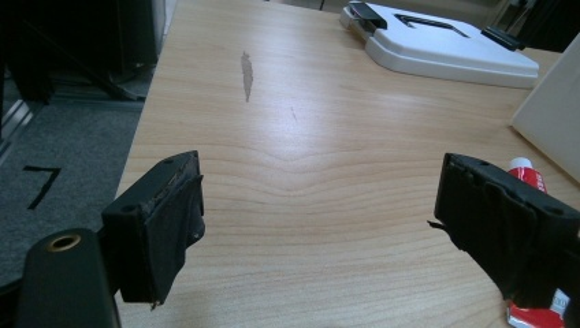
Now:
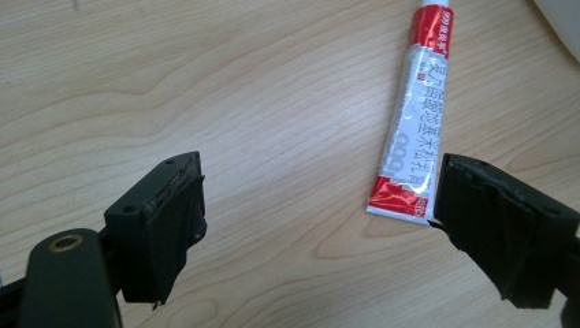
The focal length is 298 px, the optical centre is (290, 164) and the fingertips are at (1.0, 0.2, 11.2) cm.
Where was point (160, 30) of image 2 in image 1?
[307, 129]
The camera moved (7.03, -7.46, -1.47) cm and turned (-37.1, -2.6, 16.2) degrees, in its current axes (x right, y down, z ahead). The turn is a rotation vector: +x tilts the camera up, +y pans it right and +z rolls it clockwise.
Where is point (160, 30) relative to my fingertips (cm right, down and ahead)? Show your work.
Same point in image 1: (307, 129)
Lens distortion: small
Corrected for the turn = (307, 129) rotated by (37.1, 2.6, -16.2) degrees = (280, -127)
Parallax in y = -127 - 30 = -157 px
Pixels from centre = -127 - 164 = -291 px
Depth = (focal length * move down - pixels from centre * move ahead) / parallax = (298 * (-7.46) - (-291) * (-1.47)) / (-157) = (-2223.08 - 427.77) / (-157) = -2650.85 / (-157) = 16.9 cm
Right of the camera = (x - centre x) * depth / focal length = (160 - 290) * 16.9 / 298 = -7.4 cm
Down from the camera = (y - centre y) * depth / focal length = (30 - 164) * 16.9 / 298 = -7.6 cm
Offset = (right, down, depth) - fingertips = (-7.4, -7.6, 16.9) - (1.0, 0.2, 11.2) = (-8.4, -7.8, 5.7) cm
Would the fingertips close on that exact spot? no
